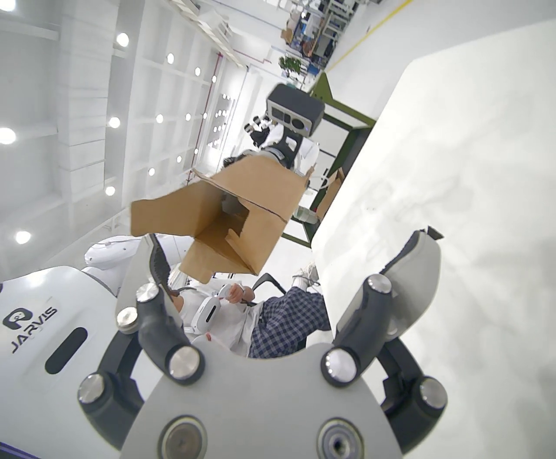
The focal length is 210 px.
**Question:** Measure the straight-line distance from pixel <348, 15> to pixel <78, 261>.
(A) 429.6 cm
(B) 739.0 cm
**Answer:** (B)

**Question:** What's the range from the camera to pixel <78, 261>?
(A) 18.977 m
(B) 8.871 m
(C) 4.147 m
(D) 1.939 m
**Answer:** (C)

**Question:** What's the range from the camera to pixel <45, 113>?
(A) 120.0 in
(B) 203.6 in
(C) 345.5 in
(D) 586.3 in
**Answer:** (A)

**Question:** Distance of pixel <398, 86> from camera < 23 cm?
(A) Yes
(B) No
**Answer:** (B)

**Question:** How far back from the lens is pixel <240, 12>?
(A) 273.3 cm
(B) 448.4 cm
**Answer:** (B)

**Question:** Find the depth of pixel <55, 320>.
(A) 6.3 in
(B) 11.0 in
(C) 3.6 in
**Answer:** (B)

